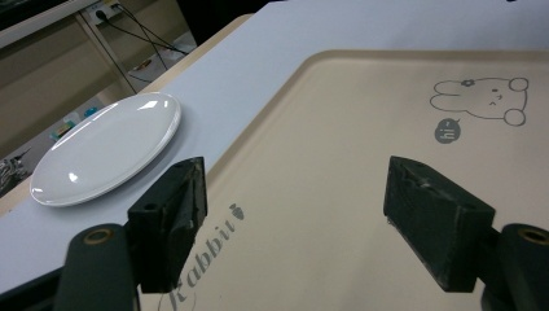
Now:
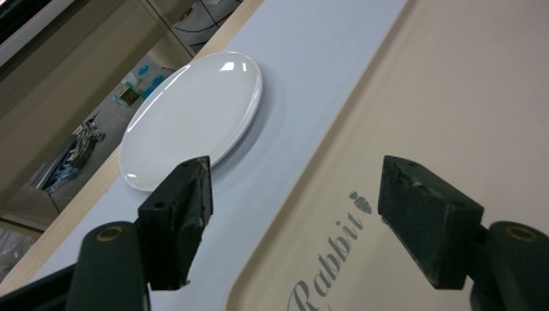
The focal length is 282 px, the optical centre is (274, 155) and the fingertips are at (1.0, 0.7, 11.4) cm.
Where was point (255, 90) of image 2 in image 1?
[173, 122]
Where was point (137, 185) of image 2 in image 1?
[41, 200]
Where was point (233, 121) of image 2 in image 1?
[148, 147]
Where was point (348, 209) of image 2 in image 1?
[227, 216]
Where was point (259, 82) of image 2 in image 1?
[177, 116]
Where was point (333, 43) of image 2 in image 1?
[245, 93]
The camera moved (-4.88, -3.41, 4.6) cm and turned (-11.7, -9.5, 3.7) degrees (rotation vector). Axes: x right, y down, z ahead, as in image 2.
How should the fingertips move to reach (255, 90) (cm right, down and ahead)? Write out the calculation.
Match in image 1: (173, 122)
Lens distortion: small
Without the rotation = (173, 122) rotated by (11.7, 9.5, -3.7) degrees = (216, 69)
Parallax in x = 216 - 255 = -39 px
Pixels from centre = 216 - 274 = -58 px
Depth = (focal length * move right - pixels from centre * move ahead) / parallax = (282 * (-4.88) - (-58) * 4.6) / (-39) = (-1376.16 - (-266.8)) / (-39) = -1109.36 / (-39) = 28.4 cm
Right of the camera = (x - centre x) * depth / focal length = (255 - 274) * 28.4 / 282 = -1.9 cm
Down from the camera = (y - centre y) * depth / focal length = (90 - 155) * 28.4 / 282 = -6.5 cm
From the fingertips = (right, down, depth) - fingertips = (-1.9, -6.5, 28.4) - (1.0, 0.7, 11.4) = (-2.9, -7.2, 17.0) cm
Between the fingers? no
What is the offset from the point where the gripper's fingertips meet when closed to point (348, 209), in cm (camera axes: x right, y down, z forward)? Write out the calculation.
Match in image 1: (227, 216)
Lens distortion: small
Without the rotation = (227, 216) rotated by (11.7, 9.5, -3.7) degrees = (277, 158)
Parallax in x = 277 - 348 = -71 px
Pixels from centre = 277 - 274 = 3 px
Depth = (focal length * move right - pixels from centre * move ahead) / parallax = (282 * (-4.88) - 3 * 4.6) / (-71) = (-1376.16 - 13.8) / (-71) = -1389.96 / (-71) = 19.6 cm
Right of the camera = (x - centre x) * depth / focal length = (348 - 274) * 19.6 / 282 = 5.1 cm
Down from the camera = (y - centre y) * depth / focal length = (209 - 155) * 19.6 / 282 = 3.8 cm
From the fingertips = (right, down, depth) - fingertips = (5.1, 3.8, 19.6) - (1.0, 0.7, 11.4) = (4.1, 3.1, 8.2) cm
Between the fingers? no
